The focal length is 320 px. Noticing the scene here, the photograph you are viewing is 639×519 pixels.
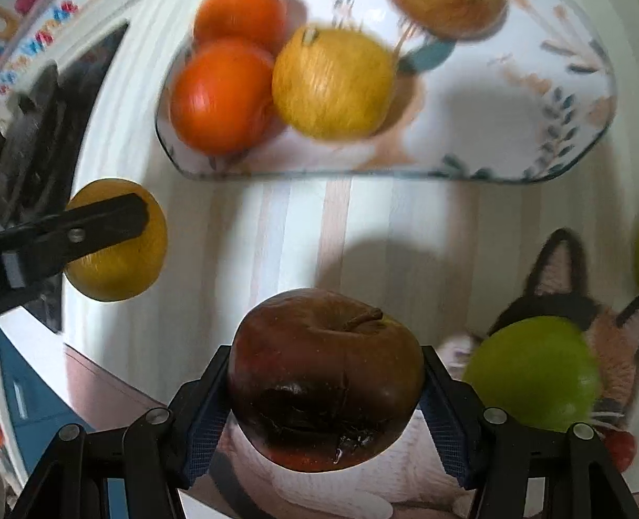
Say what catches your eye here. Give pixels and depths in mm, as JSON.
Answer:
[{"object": "dark bruised apple", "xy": [325, 384], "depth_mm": 76}]

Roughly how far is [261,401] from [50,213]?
40.6 centimetres

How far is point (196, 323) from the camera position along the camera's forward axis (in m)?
0.203

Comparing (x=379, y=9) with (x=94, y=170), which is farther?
(x=94, y=170)

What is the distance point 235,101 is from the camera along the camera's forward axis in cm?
13.6

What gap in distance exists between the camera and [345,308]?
0.103 metres

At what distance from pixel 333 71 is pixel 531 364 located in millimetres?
133

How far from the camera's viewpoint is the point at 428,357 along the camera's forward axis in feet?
0.333

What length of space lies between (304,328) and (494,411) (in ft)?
0.187

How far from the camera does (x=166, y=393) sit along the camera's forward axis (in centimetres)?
21.3

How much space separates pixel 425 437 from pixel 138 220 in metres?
0.175

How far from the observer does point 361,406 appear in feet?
0.252

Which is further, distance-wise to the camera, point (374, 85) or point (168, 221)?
point (168, 221)

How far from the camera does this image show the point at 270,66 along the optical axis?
140mm

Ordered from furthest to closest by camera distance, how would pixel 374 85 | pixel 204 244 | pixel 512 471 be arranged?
pixel 204 244 → pixel 374 85 → pixel 512 471

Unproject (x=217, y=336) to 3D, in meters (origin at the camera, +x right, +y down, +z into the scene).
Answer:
(-0.065, 0.049, 0.196)

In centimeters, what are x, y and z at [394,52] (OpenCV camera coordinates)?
(4.3, -12.0, 15.7)

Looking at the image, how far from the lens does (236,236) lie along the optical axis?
19.5 cm
